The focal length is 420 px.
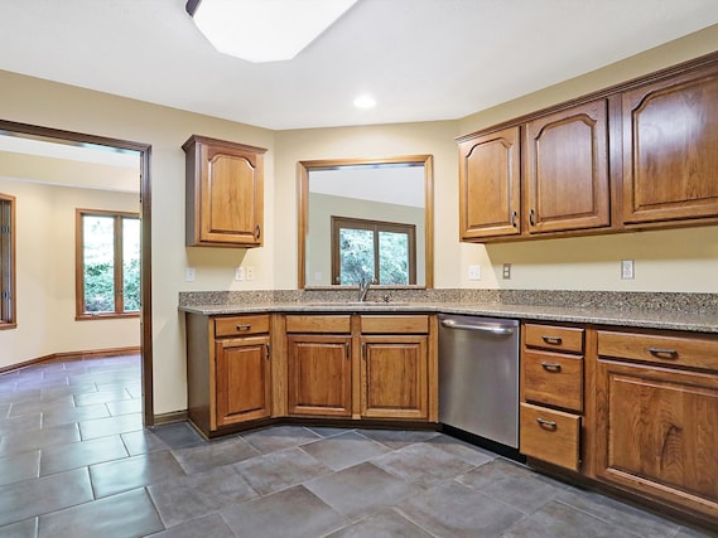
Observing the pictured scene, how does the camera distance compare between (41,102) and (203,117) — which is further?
(203,117)

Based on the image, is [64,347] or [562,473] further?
[64,347]

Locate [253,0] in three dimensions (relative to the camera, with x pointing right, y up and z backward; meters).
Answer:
(-0.47, 1.18, -1.86)

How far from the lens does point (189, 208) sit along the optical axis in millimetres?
3119

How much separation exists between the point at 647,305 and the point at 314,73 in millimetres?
2417

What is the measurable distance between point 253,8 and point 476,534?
2489 mm

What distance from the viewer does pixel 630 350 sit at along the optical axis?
197cm

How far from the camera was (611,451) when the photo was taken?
2.03 meters

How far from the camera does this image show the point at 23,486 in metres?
2.13

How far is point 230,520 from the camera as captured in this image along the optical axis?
1.84 metres

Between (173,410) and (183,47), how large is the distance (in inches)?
97.4

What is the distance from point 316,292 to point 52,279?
4094 mm

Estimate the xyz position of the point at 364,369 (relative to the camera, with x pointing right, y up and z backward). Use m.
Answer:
(0.03, -0.70, -2.96)

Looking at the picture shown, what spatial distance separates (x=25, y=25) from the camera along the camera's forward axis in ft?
7.07

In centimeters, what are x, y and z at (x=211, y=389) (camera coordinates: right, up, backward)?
(-96, -79, -275)

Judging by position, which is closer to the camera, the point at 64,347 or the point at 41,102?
the point at 41,102

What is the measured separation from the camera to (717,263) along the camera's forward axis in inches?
86.8

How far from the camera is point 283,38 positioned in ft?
7.17

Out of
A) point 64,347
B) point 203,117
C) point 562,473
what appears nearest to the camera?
point 562,473

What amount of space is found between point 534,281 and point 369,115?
5.80 feet

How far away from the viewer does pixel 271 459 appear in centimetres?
249

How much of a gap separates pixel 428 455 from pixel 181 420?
187 centimetres

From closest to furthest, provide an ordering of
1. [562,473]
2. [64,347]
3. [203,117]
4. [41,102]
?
1. [562,473]
2. [41,102]
3. [203,117]
4. [64,347]
